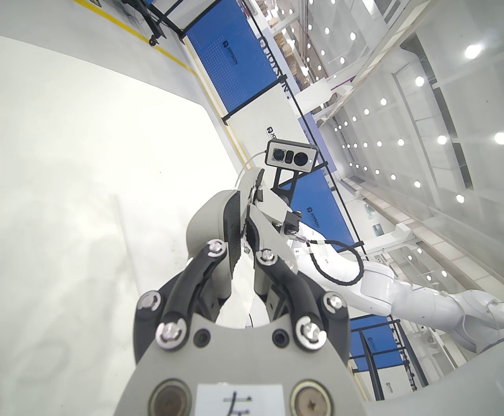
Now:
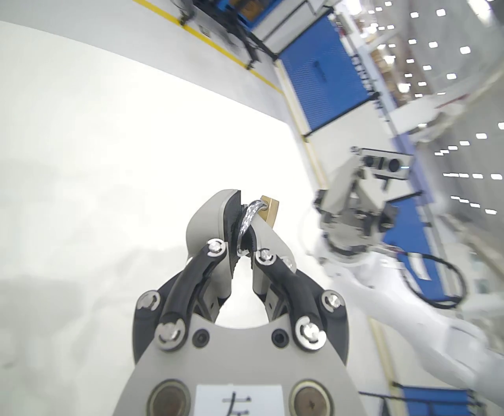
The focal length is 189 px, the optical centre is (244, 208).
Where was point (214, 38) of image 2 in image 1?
[106, 8]
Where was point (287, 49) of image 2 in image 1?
[193, 25]
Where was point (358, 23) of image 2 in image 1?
[261, 5]
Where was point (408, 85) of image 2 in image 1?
[307, 69]
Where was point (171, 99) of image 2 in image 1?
[50, 78]
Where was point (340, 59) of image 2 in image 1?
[248, 41]
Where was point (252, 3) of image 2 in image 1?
out of view
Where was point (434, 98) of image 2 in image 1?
[329, 80]
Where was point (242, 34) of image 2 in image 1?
[141, 5]
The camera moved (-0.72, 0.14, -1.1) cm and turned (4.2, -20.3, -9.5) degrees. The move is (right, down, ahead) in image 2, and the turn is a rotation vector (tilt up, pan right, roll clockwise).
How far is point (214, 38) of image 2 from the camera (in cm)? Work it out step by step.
Same point in image 1: (106, 8)
Lens distortion: too large to triangulate
Depth by eye ~ 190.4 cm
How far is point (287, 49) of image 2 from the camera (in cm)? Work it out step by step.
Same point in image 1: (193, 25)
Lens distortion: too large to triangulate
Depth by eye ~ 303.4 cm
